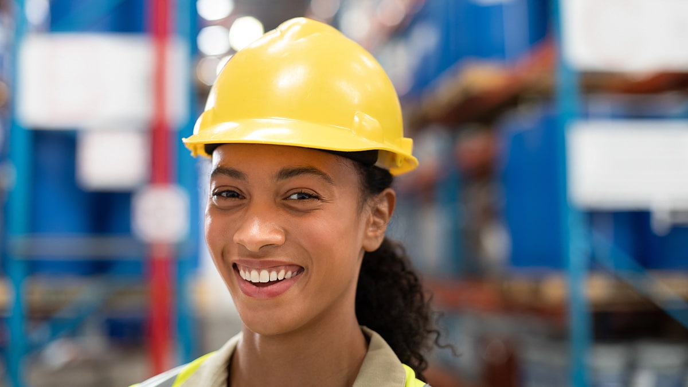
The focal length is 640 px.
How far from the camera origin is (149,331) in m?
4.41

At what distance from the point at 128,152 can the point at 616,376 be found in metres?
3.14

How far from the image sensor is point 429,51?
6.29 m

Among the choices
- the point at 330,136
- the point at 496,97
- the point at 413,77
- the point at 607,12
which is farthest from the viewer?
the point at 413,77

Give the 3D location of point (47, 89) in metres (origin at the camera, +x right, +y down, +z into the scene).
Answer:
(-1.77, -0.62, 3.82)

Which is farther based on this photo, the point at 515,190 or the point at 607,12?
the point at 515,190

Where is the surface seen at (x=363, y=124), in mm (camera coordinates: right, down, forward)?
(46, -165, 1531)

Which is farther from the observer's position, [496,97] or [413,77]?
[413,77]

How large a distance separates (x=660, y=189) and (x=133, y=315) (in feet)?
11.8

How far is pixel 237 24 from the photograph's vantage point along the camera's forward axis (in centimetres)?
1491

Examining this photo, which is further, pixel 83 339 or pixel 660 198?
pixel 83 339

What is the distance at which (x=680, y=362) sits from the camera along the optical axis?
3.52 m

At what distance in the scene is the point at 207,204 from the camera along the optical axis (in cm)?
164

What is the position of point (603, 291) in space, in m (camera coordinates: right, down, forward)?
(1.51, 0.57, 3.74)

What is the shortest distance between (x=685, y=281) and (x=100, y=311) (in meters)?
3.75

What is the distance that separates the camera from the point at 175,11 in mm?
4039

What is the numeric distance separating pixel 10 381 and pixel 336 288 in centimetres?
303

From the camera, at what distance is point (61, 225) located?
4027 mm

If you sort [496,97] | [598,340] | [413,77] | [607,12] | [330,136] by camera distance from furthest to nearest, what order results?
[413,77] > [496,97] > [598,340] > [607,12] > [330,136]

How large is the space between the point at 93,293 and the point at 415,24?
4.48 metres

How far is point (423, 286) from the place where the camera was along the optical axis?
6.75 feet

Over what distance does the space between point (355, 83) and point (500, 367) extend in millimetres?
4346

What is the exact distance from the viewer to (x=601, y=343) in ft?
12.7
